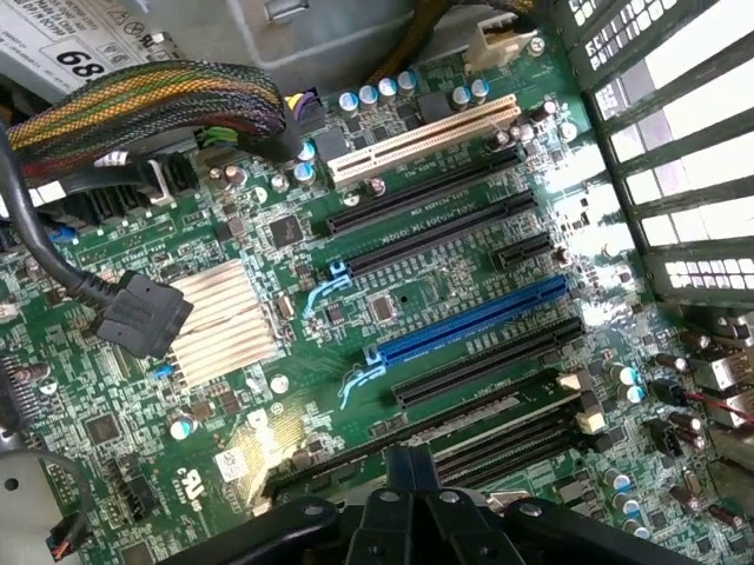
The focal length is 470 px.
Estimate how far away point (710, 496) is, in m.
0.223
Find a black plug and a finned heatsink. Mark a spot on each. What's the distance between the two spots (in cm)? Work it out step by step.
Black plug: at (143, 318), depth ≈ 14.1 cm
Finned heatsink: at (226, 336), depth ≈ 20.0 cm
Difference across the image ≈ 1.3 cm
Depth difference = 20.0 − 14.1 = 5.9 cm
Straight-line distance = √(difference across the image² + depth difference²) = √(1.3² + 5.9²) = 6.0 cm
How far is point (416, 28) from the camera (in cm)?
18.0
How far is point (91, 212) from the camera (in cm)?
19.8
